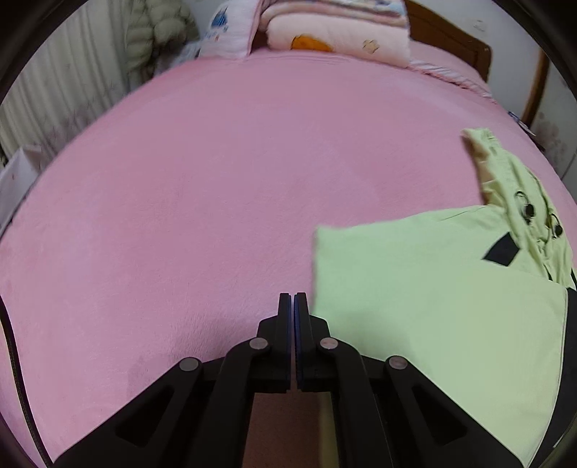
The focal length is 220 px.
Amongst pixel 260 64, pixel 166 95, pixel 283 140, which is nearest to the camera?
pixel 283 140

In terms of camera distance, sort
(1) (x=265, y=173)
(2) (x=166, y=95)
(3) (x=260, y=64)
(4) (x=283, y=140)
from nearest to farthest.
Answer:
1. (1) (x=265, y=173)
2. (4) (x=283, y=140)
3. (2) (x=166, y=95)
4. (3) (x=260, y=64)

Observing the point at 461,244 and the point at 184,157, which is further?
the point at 184,157

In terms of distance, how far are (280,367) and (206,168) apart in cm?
18.9

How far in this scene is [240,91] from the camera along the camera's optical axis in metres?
0.335

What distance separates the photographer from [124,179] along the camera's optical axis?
199 millimetres

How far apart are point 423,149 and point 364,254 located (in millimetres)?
197

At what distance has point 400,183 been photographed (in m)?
0.184

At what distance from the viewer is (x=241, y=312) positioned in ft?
0.392

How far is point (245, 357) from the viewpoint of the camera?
68mm

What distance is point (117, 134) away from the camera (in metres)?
0.287

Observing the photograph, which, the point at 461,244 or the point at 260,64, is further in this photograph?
the point at 260,64

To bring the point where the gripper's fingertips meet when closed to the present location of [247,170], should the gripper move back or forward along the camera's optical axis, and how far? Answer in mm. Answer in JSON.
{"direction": "forward", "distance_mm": 61}

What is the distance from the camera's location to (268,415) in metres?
0.087

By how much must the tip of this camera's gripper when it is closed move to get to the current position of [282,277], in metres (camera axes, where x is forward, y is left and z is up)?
(0.001, 0.003, 0.015)

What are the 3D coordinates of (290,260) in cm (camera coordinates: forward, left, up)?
(13.8, -0.2, -1.0)

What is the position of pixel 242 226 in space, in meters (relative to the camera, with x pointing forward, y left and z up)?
(0.154, 0.032, 0.012)

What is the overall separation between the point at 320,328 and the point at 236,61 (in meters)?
0.850

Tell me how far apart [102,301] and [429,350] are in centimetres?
21.8

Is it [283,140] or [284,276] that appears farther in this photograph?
[283,140]

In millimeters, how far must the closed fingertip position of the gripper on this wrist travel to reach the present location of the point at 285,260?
26

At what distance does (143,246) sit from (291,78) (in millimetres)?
445

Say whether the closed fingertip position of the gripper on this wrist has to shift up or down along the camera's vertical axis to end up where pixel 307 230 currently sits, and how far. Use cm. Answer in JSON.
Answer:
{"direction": "up", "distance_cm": 4.4}

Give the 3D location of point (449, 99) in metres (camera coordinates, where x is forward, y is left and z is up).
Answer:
(0.431, -0.492, 0.441)

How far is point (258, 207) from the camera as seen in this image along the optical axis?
0.165m

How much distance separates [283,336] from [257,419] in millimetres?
54

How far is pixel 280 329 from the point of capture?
8.6 centimetres
